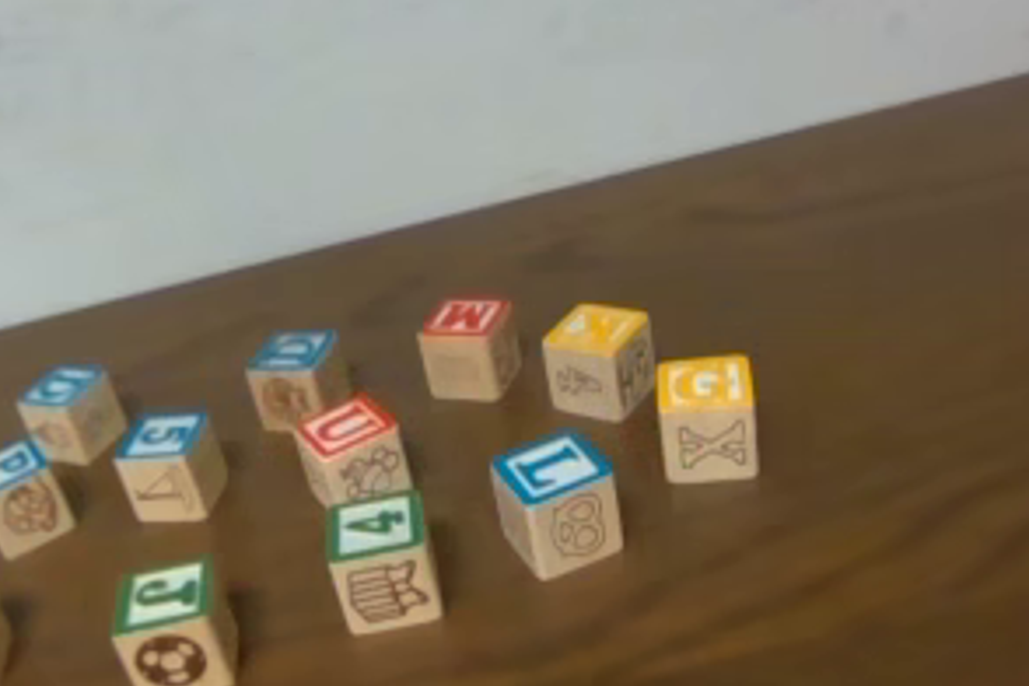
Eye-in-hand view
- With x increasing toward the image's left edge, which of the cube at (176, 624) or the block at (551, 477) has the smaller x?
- the block
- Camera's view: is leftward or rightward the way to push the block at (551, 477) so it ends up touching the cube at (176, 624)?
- leftward
